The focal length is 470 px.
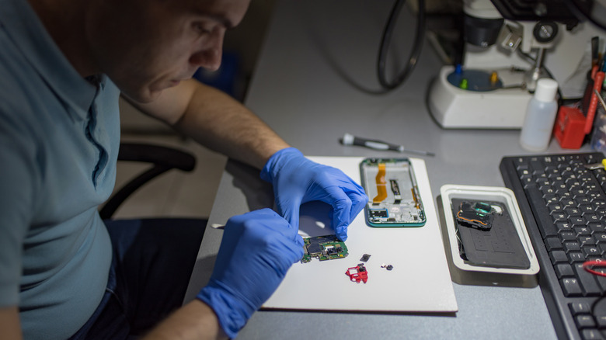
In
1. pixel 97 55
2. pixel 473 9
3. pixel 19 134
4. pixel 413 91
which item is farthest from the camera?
pixel 413 91

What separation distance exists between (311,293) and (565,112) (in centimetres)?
73

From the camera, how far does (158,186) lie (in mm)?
2305

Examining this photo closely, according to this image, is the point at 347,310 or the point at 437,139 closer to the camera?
the point at 347,310

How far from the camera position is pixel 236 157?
1083mm

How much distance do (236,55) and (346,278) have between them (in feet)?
6.42

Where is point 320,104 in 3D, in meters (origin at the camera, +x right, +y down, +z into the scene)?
(0.05, -0.18, 1.28)

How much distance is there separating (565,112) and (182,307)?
909 millimetres

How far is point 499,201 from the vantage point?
936 millimetres

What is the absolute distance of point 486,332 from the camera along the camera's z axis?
0.71 meters

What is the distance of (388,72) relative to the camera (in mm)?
1388

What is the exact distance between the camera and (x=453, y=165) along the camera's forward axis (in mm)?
1058

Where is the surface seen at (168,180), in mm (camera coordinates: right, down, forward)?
(-666, 52, 2342)

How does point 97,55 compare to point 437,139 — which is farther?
point 437,139

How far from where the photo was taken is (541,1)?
0.87 metres

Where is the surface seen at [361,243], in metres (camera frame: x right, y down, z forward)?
(0.10, 0.13, 0.84)

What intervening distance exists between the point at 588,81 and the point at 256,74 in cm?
85

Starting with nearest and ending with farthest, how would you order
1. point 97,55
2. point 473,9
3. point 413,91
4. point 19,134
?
1. point 19,134
2. point 97,55
3. point 473,9
4. point 413,91

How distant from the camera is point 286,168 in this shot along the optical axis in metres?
0.95

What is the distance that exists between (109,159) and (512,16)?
0.80 metres

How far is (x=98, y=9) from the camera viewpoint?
2.16ft

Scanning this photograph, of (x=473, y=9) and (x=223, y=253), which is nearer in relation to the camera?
(x=223, y=253)

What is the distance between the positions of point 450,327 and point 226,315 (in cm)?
34
